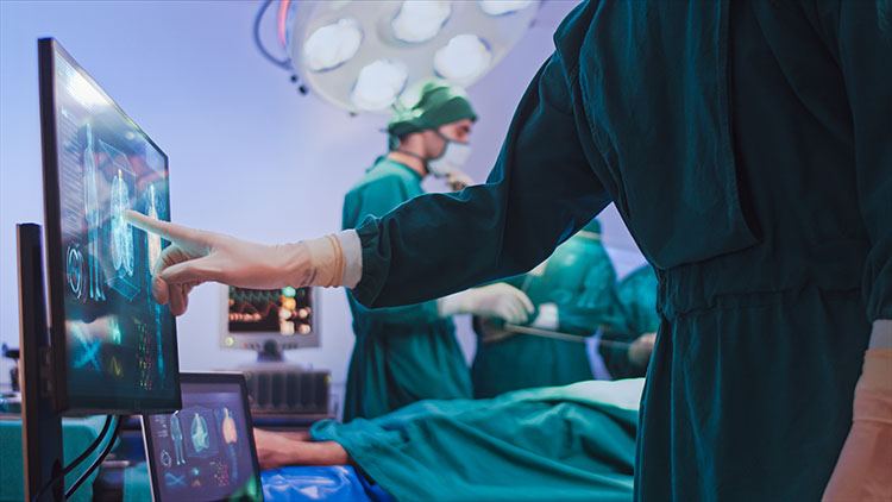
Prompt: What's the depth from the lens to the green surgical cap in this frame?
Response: 2.97 m

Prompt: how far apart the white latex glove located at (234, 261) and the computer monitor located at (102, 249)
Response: 0.15 m

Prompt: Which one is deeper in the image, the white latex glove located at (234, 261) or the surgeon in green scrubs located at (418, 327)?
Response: The surgeon in green scrubs

